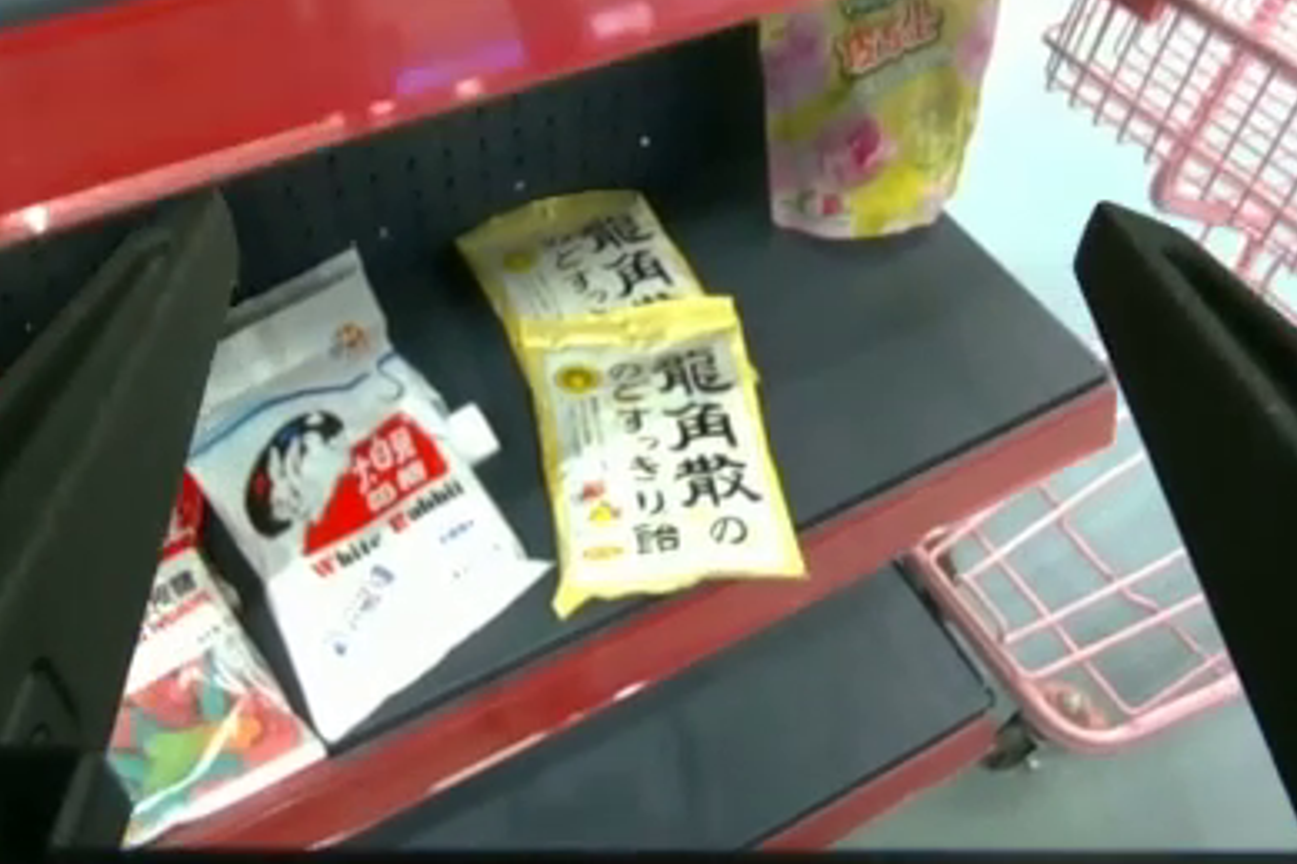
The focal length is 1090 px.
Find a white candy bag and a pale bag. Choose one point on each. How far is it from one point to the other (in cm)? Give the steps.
White candy bag: at (335, 498), depth ≈ 55.4 cm
Pale bag: at (881, 91), depth ≈ 68.9 cm
Offset in the image plane ≈ 39.0 cm
Depth offset = 68.9 - 55.4 = 13.5 cm
Total distance = √(offset in the image plane² + depth offset²) = √(39.0² + 13.5²) = 41.3 cm
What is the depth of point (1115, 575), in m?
1.145
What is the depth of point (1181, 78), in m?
0.617
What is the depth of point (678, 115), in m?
0.745
